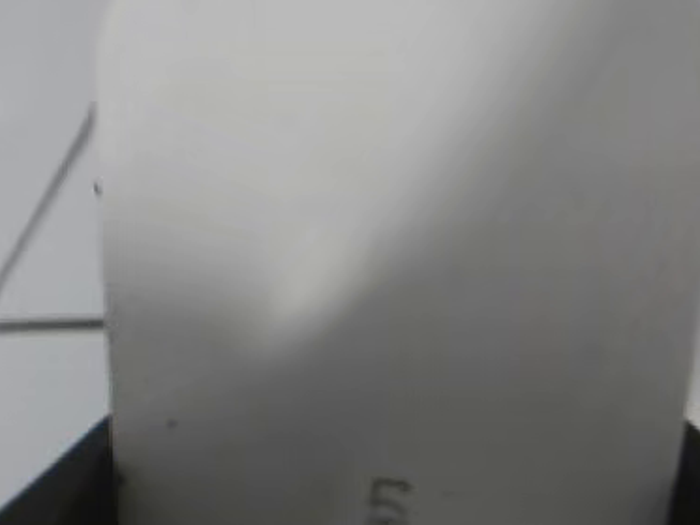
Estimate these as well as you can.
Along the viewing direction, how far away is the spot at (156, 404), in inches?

3.8

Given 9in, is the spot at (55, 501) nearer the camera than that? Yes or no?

yes

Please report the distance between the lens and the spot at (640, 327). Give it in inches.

3.6

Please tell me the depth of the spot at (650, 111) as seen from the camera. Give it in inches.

3.5

